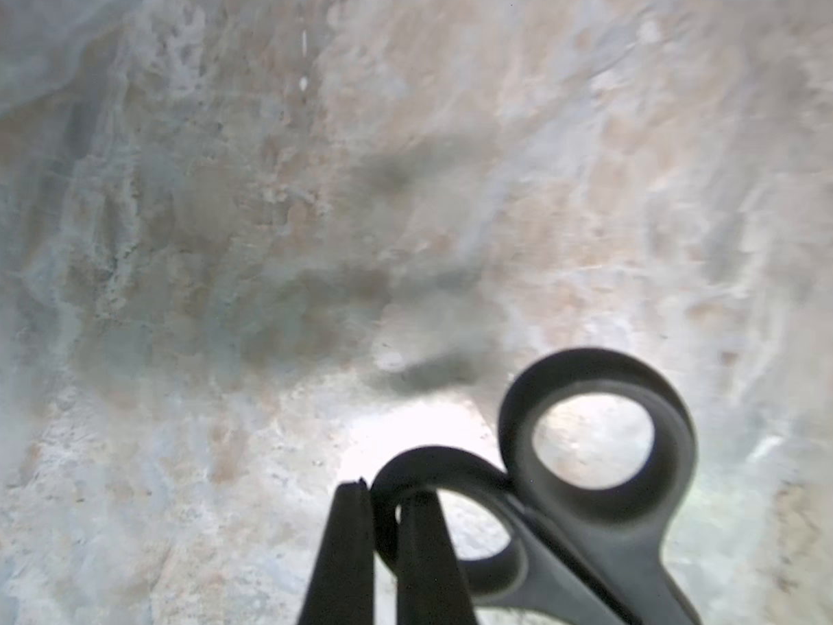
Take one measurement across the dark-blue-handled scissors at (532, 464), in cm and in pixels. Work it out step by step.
Actual size ~ 4.9 cm
Edges: (529, 367), (538, 611)
Apparent size = sqrt((538 - 529)**2 + (611 - 367)**2) = 244 px
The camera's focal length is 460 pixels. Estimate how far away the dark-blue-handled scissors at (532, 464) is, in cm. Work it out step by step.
Depth = focal length * actual size / apparent size = 460 * 4.9 / 244 = 9.2 cm
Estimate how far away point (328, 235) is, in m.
0.117
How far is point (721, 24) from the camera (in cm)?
11.5
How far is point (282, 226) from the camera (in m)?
0.116
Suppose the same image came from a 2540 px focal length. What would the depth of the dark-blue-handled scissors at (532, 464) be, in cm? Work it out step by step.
Depth = focal length * actual size / apparent size = 2540 * 4.9 / 244 = 51.0 cm
